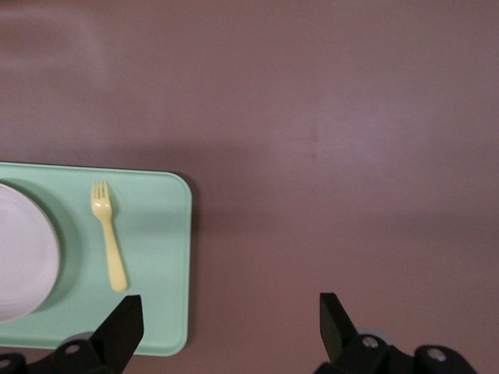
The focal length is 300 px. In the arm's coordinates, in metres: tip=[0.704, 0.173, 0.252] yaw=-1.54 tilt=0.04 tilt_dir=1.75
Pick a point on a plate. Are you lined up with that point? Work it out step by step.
Plate: at (28, 239)
Going straight down, the gripper lands at: (248, 209)
Offset right in the picture ≈ -0.302 m
Offset up in the picture ≈ -0.039 m
Picture right, in the arm's axes = (cos(yaw), sin(yaw)) = (cos(-1.54), sin(-1.54)) = (0.031, -1.000)
Picture up, in the arm's axes = (-sin(yaw), cos(yaw)) = (1.000, 0.031)
Move = offset right * picture right + offset up * picture up = -0.302 * (0.031, -1.000) + (-0.039) * (1.000, 0.031) = (-0.048, 0.301) m
New position = tip + move = (0.704, 0.173) + (-0.048, 0.301) = (0.656, 0.474) m
Distance to move = sqrt((-0.048)^2 + 0.301^2) = 0.305 m
Lined up (within 0.02 m)? 0.305 >= 0.02, so no
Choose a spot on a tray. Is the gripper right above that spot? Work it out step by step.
Tray: at (151, 200)
Going straight down, the gripper lands at: (248, 209)
Offset right in the picture ≈ -0.131 m
Offset up in the picture ≈ 0.014 m
Picture right, in the arm's axes = (cos(yaw), sin(yaw)) = (cos(-1.54), sin(-1.54)) = (0.031, -1.000)
Picture up, in the arm's axes = (-sin(yaw), cos(yaw)) = (1.000, 0.031)
Move = offset right * picture right + offset up * picture up = -0.131 * (0.031, -1.000) + 0.014 * (1.000, 0.031) = (0.010, 0.131) m
New position = tip + move = (0.704, 0.173) + (0.010, 0.131) = (0.714, 0.304) m
Distance to move = sqrt(0.010^2 + 0.131^2) = 0.131 m
Lined up (within 0.02 m)? 0.131 >= 0.02, so no
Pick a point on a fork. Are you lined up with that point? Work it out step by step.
Fork: at (101, 202)
Going straight down, the gripper lands at: (248, 209)
Offset right in the picture ≈ -0.198 m
Offset up in the picture ≈ 0.013 m
Picture right, in the arm's axes = (cos(yaw), sin(yaw)) = (cos(-1.54), sin(-1.54)) = (0.031, -1.000)
Picture up, in the arm's axes = (-sin(yaw), cos(yaw)) = (1.000, 0.031)
Move = offset right * picture right + offset up * picture up = -0.198 * (0.031, -1.000) + 0.013 * (1.000, 0.031) = (0.007, 0.198) m
New position = tip + move = (0.704, 0.173) + (0.007, 0.198) = (0.711, 0.371) m
Distance to move = sqrt(0.007^2 + 0.198^2) = 0.198 m
Lined up (within 0.02 m)? 0.198 >= 0.02, so no
